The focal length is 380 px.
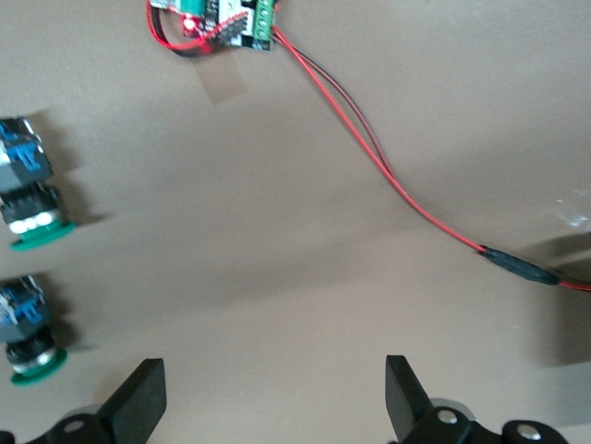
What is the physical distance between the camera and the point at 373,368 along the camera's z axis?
11.89 inches

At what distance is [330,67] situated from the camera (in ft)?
0.702

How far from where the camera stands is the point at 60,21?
21.3 cm

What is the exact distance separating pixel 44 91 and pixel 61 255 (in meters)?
0.117

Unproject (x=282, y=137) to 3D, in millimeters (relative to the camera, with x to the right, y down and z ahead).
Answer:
(-8, -52, 232)

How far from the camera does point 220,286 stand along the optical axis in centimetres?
27.9

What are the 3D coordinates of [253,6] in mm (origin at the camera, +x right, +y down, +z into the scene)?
(-22, -114, 197)

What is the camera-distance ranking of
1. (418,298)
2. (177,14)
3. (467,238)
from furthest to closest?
(418,298) → (467,238) → (177,14)

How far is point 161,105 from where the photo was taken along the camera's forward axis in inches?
8.99

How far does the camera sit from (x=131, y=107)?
23.0 centimetres

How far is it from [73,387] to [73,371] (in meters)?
0.019

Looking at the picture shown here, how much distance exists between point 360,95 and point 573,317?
0.228m

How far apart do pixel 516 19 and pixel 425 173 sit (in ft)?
0.308

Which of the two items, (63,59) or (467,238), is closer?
(63,59)

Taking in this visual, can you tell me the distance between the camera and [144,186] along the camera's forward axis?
0.251 meters

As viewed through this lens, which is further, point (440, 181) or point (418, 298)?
point (418, 298)

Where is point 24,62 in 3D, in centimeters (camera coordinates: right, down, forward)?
(-16.0, -9.5, 22.3)

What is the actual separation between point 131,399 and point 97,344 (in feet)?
0.738

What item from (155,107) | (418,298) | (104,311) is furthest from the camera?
(104,311)

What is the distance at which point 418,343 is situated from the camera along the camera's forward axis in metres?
0.290

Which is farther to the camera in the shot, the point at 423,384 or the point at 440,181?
the point at 423,384

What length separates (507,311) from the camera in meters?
0.273

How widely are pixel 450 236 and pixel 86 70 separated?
251mm
